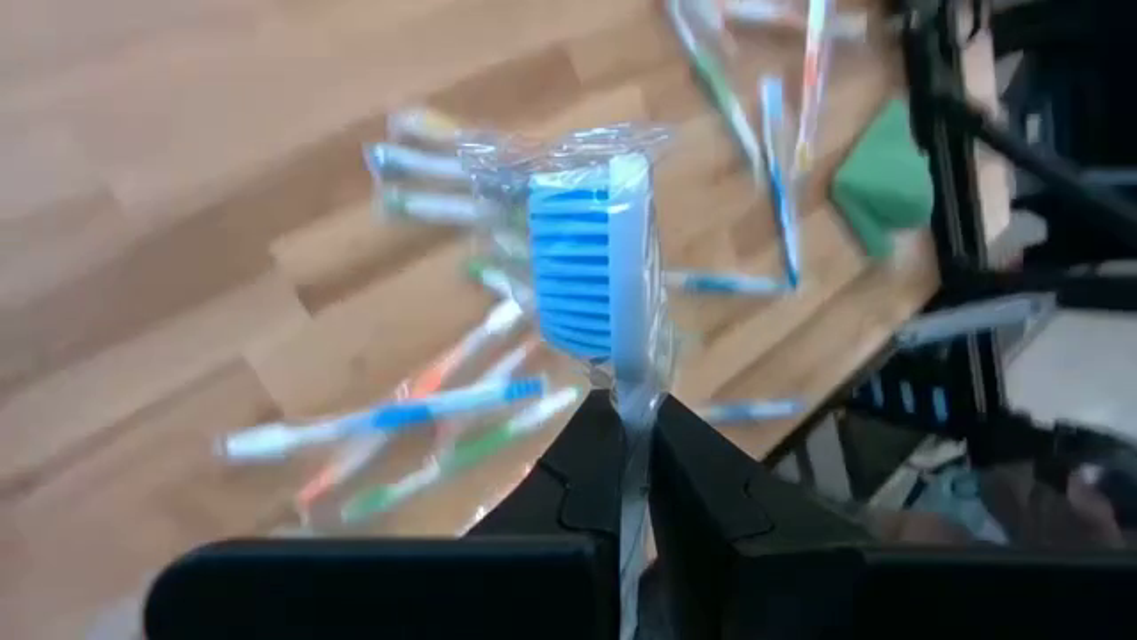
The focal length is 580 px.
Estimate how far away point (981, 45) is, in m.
0.617
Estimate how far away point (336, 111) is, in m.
0.319
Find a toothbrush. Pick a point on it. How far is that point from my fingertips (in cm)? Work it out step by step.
Where the fingertips would meet: at (625, 425), depth ≈ 11.0 cm
Toothbrush: at (381, 498), depth ≈ 35.9 cm
Forward = object depth - fingertip depth = 35.9 - 11.0 = 24.9 cm
Right of the fingertips ≈ -13.0 cm
Down from the fingertips ≈ 9.0 cm
Total distance = sqrt(forward^2 + right^2 + down^2) = sqrt(24.9^2 + (-13.0)^2 + 9.0^2) = 29.5 cm
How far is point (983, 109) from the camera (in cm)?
58.4
